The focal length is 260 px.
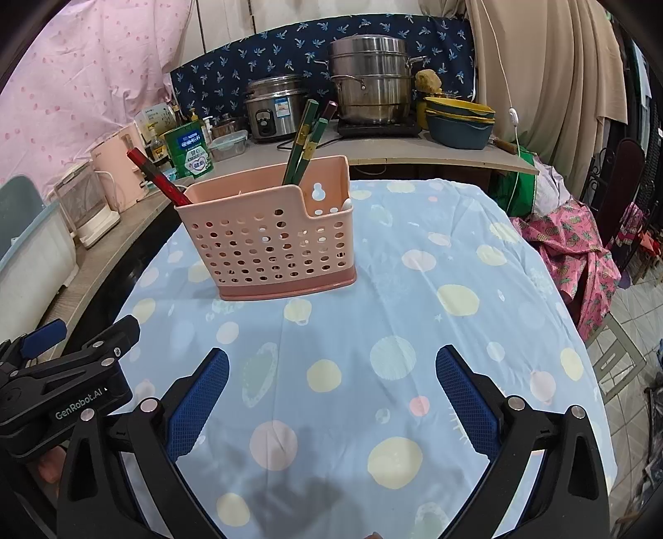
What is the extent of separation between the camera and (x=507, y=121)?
0.765m

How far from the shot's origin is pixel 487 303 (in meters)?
0.273

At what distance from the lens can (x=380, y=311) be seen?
28.7 cm

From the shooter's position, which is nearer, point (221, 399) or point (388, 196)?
point (221, 399)

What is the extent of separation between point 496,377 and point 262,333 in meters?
0.259

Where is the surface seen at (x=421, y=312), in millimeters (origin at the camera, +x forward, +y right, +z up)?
(277, 100, -38)

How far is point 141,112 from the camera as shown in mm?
729

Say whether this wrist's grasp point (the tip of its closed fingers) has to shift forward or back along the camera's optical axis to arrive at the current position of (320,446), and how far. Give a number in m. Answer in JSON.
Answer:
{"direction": "forward", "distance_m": 0.059}

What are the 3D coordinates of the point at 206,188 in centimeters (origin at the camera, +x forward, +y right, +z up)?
(26.7, -15.0, 10.8)

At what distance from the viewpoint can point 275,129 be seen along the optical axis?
80.5 cm

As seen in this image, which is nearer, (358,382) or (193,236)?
(358,382)

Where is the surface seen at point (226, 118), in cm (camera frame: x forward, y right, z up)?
(94.1, -48.9, 73.5)

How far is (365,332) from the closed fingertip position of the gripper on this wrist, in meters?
0.145

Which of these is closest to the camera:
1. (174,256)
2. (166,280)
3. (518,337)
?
(518,337)

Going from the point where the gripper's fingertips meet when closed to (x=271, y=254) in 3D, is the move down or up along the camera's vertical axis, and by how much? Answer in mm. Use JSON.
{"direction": "up", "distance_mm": 63}

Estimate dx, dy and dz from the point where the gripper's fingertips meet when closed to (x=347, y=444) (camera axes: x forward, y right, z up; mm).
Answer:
(59, 11, -106)

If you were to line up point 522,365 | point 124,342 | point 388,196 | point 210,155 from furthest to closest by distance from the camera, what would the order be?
point 210,155 → point 388,196 → point 522,365 → point 124,342

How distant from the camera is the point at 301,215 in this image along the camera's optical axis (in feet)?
0.799

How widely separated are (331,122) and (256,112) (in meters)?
0.402

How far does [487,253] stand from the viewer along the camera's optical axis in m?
0.339

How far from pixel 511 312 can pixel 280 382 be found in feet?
0.918

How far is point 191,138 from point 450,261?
0.771 metres

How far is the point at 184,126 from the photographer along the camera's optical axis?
1.896ft

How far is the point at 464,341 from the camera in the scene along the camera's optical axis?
244mm

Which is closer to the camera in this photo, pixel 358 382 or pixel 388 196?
pixel 358 382

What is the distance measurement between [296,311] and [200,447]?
189 millimetres

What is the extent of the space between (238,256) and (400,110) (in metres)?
0.760
